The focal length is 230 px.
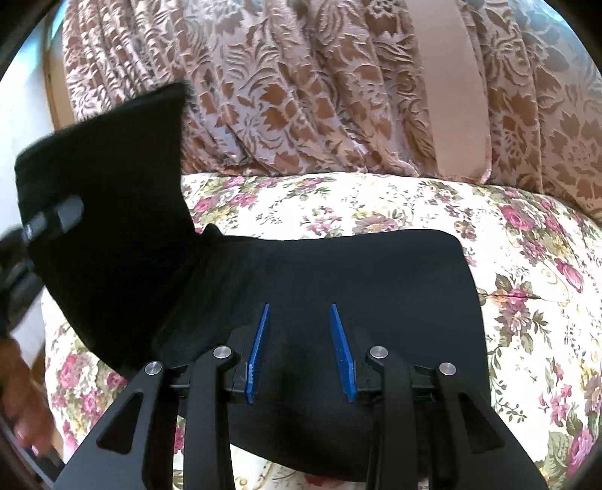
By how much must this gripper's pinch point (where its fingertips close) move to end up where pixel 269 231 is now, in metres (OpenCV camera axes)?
(-0.046, -0.065, 0.200)

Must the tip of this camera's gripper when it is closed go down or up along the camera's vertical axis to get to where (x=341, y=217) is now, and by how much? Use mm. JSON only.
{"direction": "up", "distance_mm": 86}

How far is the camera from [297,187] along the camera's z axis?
0.421m

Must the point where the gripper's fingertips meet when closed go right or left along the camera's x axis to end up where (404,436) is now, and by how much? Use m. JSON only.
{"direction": "right", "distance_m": 0.025}

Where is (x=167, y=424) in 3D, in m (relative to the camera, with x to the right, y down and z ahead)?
(-0.041, 0.053, 0.047)

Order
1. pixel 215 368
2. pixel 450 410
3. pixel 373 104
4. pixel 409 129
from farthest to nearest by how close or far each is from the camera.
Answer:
1. pixel 409 129
2. pixel 373 104
3. pixel 215 368
4. pixel 450 410

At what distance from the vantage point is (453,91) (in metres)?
0.233

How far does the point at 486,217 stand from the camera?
258 millimetres

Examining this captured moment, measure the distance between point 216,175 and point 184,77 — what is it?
278 millimetres

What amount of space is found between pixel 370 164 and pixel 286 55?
280 mm

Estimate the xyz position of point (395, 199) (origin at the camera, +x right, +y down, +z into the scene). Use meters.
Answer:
(0.144, -0.080, 0.330)

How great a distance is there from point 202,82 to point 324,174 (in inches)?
13.36

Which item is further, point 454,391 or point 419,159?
point 419,159

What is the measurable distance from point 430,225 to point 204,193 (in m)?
0.482

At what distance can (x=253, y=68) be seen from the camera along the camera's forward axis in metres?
0.320

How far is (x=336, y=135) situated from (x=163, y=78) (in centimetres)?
41.6

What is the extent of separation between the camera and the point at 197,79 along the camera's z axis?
1.155ft

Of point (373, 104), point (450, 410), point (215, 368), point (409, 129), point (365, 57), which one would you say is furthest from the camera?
point (409, 129)

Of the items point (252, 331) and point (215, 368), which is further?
point (252, 331)

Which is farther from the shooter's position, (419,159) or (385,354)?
(419,159)

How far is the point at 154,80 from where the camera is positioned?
350mm

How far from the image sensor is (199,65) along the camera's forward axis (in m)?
0.331

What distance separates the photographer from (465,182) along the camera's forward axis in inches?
13.23

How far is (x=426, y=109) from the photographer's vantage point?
316mm

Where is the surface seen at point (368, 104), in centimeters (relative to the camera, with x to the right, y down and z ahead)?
(11.2, -24.5, 31.8)

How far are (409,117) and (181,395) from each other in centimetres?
48.7

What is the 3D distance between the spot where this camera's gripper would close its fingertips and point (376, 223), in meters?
0.211
